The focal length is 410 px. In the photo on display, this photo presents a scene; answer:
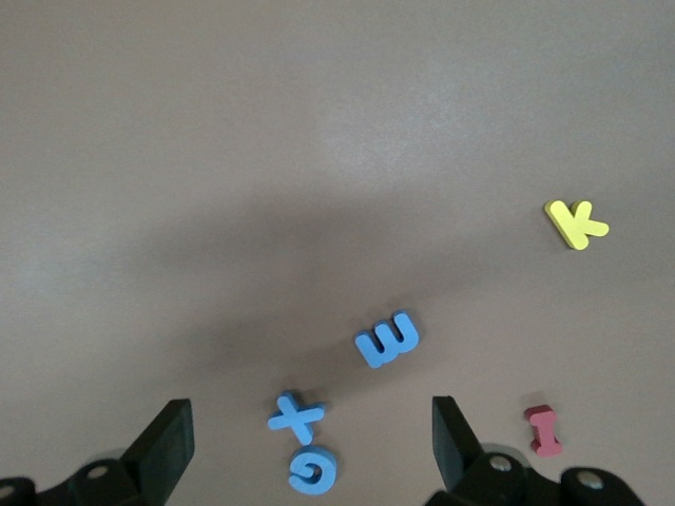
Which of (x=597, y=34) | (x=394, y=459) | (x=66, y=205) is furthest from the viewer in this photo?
(x=394, y=459)

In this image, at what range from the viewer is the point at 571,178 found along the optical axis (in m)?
0.234

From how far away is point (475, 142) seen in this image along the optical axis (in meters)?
0.233

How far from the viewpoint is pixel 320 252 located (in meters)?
0.248

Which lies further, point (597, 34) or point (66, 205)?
point (66, 205)

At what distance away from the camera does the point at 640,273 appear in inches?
9.54

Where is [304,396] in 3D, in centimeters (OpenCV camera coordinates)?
(-2.3, 9.3, 26.6)

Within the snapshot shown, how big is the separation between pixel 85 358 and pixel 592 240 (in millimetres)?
328

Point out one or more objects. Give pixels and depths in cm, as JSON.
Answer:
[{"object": "blue cross", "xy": [296, 415], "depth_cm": 26.2}]

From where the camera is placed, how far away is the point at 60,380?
27.1 cm

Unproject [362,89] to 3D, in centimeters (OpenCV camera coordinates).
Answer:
(1.3, -9.4, 23.0)

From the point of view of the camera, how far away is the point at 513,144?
9.14 inches

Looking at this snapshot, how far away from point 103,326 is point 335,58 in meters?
0.220

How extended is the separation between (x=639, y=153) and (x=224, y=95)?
240 millimetres

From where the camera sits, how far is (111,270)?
0.255 metres

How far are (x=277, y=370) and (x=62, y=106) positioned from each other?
0.674 ft

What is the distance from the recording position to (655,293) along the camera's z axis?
9.62 inches
